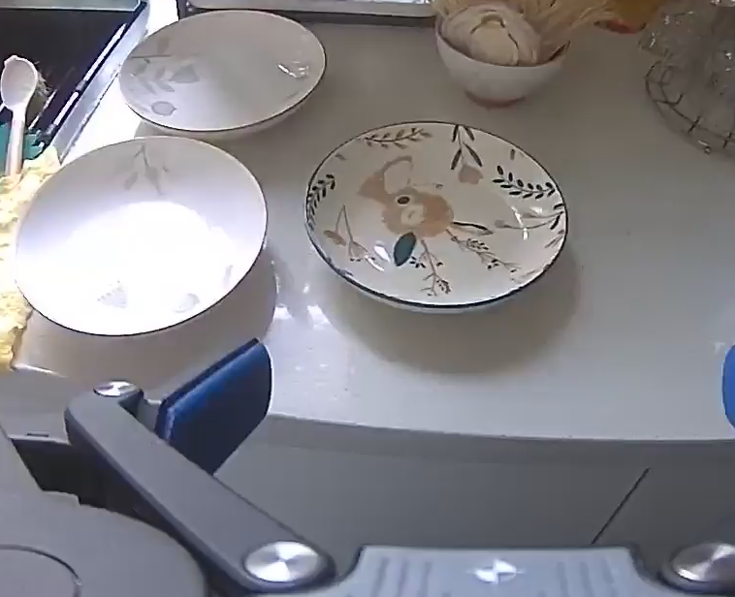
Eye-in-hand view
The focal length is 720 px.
From the lens, the spot at pixel [100, 249] is about 50 centimetres away.
Between the spot at pixel [95, 372] and the spot at pixel [685, 158], the greater distance from the camera belongs to the spot at pixel [685, 158].
The depth at the spot at pixel [471, 215] is 52 centimetres.
Given the spot at pixel [265, 551] and the spot at pixel [398, 143], the farther one from the lens is the spot at pixel [398, 143].
From the lens, the spot at pixel [473, 126] is about 60 centimetres away.
